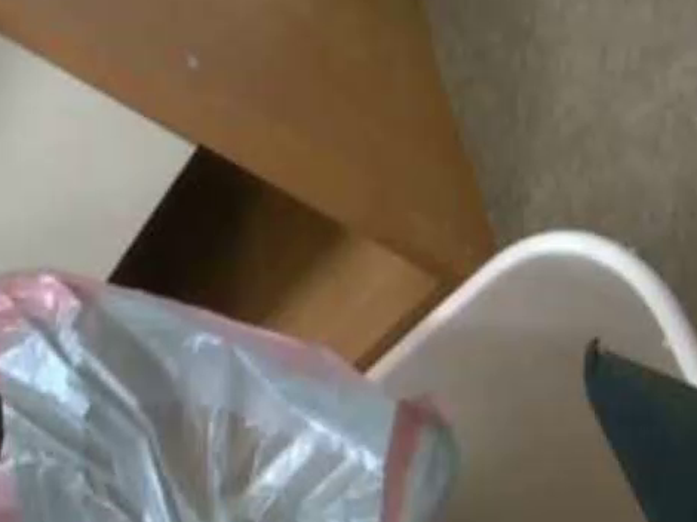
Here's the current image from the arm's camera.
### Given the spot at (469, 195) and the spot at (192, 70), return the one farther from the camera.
the spot at (469, 195)

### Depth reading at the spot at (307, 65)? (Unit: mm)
521 mm

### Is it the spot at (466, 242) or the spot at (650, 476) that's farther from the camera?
the spot at (466, 242)

